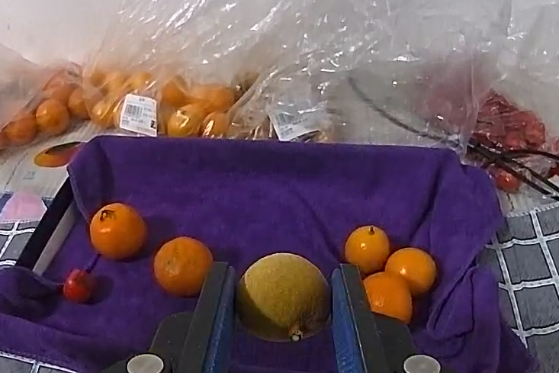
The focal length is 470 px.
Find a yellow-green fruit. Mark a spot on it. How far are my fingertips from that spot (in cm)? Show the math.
Where the fingertips would meet: at (287, 288), depth ≈ 12.9 cm
Yellow-green fruit: at (283, 297), depth ≈ 11.2 cm
Forward = object depth - fingertip depth = 11.2 - 12.9 = -1.7 cm
Right of the fingertips ≈ -0.1 cm
Down from the fingertips ≈ -0.2 cm
Straight-line distance = √(forward² + right² + down²) = √((-1.7)² + (-0.1)² + (-0.2)²) = 1.7 cm
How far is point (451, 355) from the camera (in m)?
0.263
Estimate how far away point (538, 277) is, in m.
0.305
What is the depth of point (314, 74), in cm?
39.2
